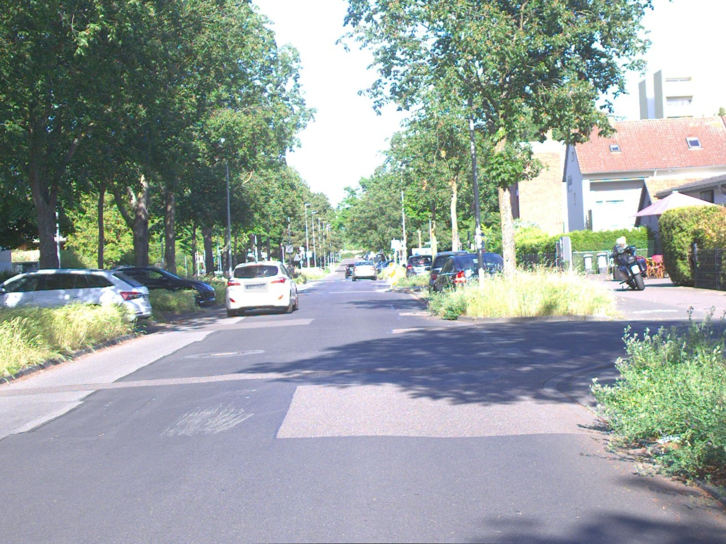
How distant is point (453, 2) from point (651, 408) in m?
21.2

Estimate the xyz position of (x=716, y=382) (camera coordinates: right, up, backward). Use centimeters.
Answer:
(266, -83, -1171)

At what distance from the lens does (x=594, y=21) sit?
110 feet

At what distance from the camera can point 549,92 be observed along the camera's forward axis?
113 ft

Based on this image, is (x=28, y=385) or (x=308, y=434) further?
(x=28, y=385)

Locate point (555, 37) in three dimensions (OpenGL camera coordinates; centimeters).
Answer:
(413, 500, -3329)

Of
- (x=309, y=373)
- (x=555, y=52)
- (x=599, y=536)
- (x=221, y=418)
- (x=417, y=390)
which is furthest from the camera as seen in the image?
(x=555, y=52)

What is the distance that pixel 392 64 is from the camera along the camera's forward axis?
1439 inches

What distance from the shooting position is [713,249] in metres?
41.8

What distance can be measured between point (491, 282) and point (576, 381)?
63.6 feet

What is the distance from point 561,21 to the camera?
33.3m

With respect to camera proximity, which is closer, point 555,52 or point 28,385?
point 28,385

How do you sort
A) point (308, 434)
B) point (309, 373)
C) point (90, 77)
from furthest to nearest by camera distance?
1. point (90, 77)
2. point (309, 373)
3. point (308, 434)

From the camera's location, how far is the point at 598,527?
28.1 ft

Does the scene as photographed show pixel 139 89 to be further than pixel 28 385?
Yes

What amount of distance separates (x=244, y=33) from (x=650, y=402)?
2927 centimetres

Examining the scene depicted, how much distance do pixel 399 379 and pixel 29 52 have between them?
13.9m

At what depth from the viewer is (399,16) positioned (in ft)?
109

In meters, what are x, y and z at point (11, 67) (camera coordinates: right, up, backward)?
(-6.74, 3.90, -29.84)

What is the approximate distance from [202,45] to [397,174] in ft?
129

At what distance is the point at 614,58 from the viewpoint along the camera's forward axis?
1433 inches

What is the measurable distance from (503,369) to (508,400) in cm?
366

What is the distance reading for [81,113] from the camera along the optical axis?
121ft
